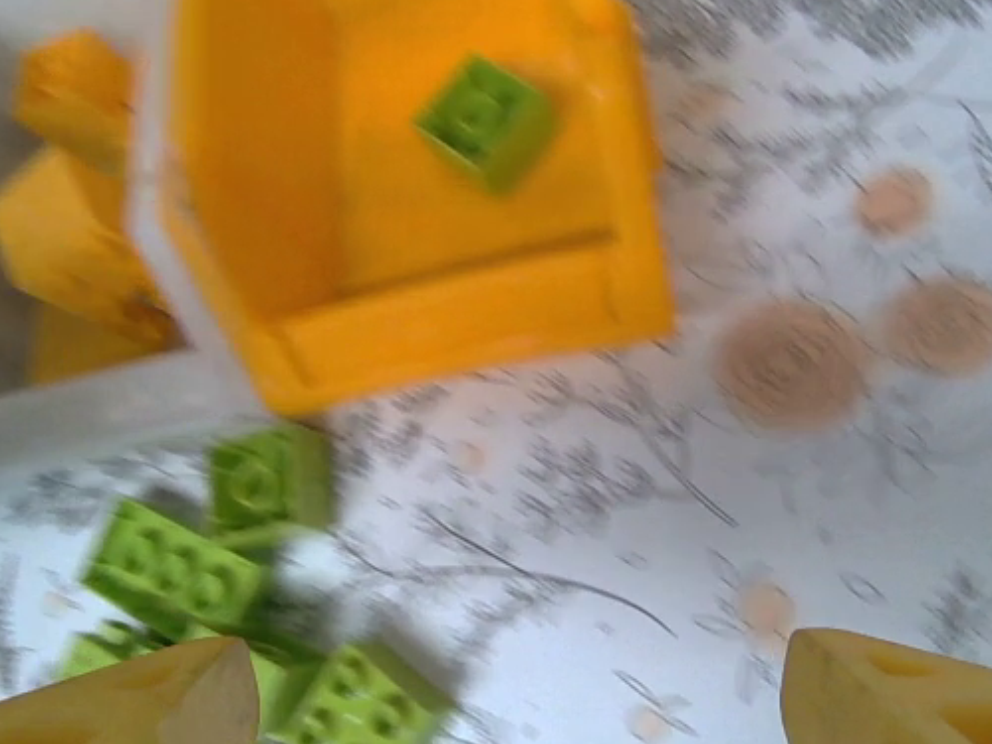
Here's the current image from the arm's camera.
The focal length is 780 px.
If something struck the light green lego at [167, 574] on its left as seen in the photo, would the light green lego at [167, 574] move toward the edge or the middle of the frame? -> The middle.
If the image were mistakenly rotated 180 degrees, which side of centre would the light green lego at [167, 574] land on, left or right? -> Right.
